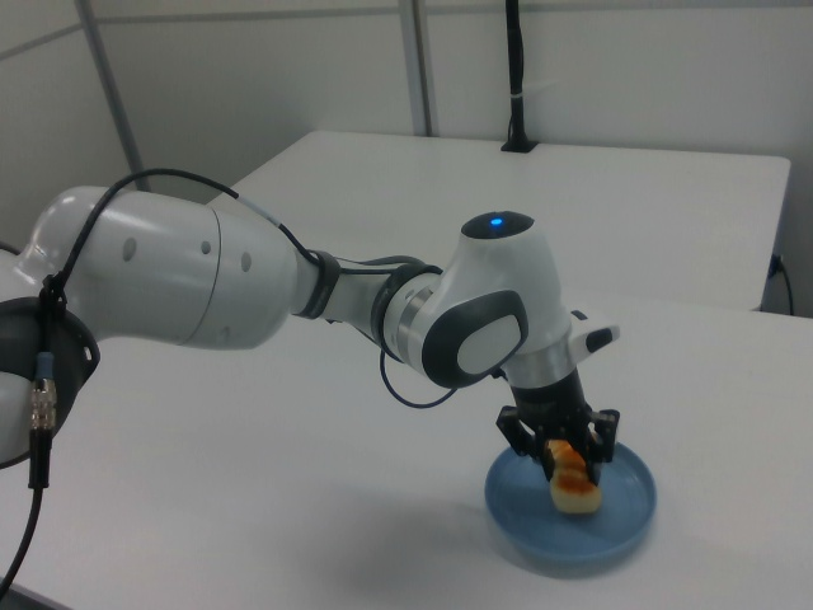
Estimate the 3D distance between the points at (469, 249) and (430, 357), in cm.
10.7
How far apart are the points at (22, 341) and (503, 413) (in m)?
0.558
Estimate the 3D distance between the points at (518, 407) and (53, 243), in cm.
50.5
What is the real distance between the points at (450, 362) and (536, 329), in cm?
10.8
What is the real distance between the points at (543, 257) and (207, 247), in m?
0.321
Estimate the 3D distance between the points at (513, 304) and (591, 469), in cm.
27.6
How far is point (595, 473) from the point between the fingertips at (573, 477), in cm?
3.6
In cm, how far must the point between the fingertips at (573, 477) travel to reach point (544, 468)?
3.8
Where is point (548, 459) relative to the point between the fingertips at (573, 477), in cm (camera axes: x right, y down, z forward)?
-3.1, -2.2, -0.6
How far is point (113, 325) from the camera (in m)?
0.541
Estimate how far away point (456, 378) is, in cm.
70.8
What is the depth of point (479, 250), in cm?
70.8
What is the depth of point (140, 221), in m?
0.533
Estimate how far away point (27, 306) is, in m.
0.482
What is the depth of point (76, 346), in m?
0.502
